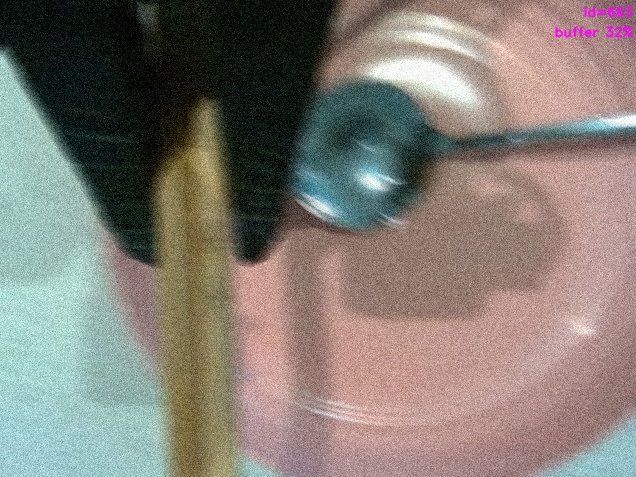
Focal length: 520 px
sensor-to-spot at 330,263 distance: 0.202 m
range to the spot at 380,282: 0.203 m
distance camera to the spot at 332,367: 0.207 m
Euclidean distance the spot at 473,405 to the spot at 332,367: 0.054 m
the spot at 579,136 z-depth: 0.192 m
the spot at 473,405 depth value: 0.206 m
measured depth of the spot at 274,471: 0.222 m
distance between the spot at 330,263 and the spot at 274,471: 0.094 m
